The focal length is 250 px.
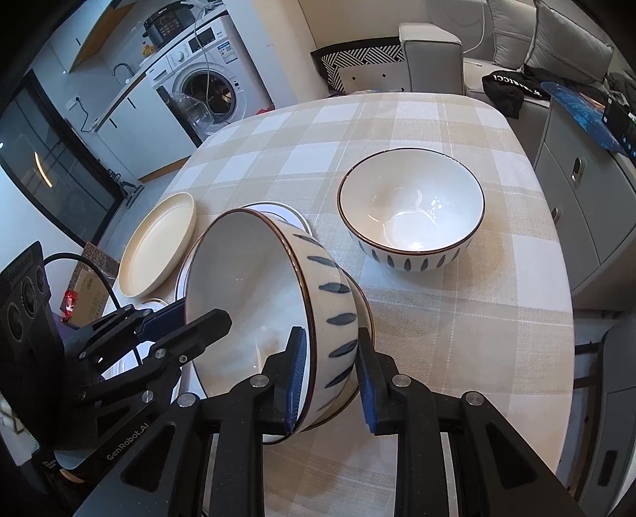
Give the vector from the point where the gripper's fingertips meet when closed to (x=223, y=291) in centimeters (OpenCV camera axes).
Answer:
(-6.7, -2.7, 1.3)

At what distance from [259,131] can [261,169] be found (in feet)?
0.522

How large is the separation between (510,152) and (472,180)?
18.5 centimetres

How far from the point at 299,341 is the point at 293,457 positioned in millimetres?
131

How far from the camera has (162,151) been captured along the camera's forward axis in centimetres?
139.8

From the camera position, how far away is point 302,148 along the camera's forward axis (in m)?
0.343

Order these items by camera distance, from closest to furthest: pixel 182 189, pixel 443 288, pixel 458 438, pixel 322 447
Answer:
pixel 458 438 → pixel 322 447 → pixel 443 288 → pixel 182 189

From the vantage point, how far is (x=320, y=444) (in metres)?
0.157

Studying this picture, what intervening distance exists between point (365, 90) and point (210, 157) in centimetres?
119.1

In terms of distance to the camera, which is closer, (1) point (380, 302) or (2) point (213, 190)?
(1) point (380, 302)

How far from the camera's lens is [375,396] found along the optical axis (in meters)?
0.069

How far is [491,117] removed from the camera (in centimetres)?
28.1

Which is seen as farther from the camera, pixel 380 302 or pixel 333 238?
pixel 333 238

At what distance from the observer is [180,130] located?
1202 millimetres

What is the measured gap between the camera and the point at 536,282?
16.3 centimetres

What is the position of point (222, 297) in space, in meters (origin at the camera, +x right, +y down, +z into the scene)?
(-0.068, 0.014, 0.144)

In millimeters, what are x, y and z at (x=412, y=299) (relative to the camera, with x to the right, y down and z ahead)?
(68, 20, 193)

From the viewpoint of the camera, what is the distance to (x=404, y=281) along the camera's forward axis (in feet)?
0.664

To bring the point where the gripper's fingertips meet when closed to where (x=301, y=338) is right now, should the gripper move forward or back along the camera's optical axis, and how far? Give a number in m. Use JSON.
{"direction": "back", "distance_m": 0.024}

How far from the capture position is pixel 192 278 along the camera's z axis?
13.4 centimetres

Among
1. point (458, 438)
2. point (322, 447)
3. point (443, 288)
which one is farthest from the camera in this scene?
point (443, 288)

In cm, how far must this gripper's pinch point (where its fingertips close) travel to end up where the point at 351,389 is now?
3.2

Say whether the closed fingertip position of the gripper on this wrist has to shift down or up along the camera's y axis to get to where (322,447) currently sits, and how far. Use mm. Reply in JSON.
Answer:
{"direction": "down", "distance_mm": 97}

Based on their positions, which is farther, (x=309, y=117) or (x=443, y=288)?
(x=309, y=117)

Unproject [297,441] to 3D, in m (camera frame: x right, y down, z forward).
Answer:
(-0.026, 0.133, 0.162)

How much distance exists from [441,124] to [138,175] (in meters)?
2.593

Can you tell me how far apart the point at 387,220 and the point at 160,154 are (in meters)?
2.072
